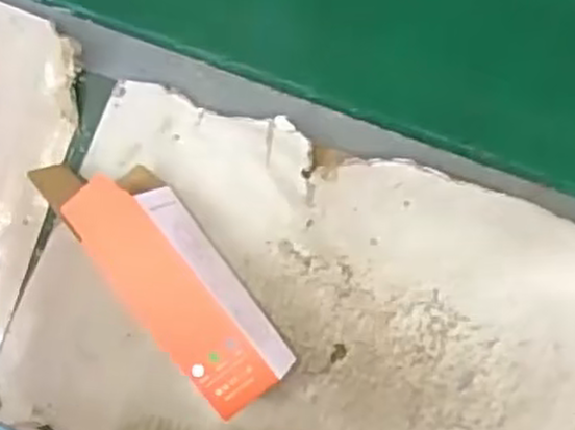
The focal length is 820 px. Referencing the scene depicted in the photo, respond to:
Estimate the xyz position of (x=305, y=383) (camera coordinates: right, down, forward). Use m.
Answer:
(0.014, 0.134, 0.651)

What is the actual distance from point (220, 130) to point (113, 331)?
0.185 meters

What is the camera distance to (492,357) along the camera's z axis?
65.0cm

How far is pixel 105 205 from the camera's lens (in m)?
0.592

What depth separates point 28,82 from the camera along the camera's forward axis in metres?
0.644

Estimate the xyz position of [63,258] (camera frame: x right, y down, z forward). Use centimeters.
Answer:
(-18.5, 3.5, 65.9)

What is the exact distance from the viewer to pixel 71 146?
0.654 metres

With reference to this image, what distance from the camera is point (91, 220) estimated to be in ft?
1.941

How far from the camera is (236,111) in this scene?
25.69 inches

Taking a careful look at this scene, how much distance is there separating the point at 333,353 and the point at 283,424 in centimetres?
6.9

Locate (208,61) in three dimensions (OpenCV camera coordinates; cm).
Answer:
(-6.3, -12.1, 65.8)

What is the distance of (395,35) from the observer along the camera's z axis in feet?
2.770

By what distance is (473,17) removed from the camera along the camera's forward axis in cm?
79.7

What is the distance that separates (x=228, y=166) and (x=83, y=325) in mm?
177

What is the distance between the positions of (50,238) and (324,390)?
0.834 ft

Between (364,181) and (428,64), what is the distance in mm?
252

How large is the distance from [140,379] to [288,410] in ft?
0.402

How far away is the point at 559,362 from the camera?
0.648 m
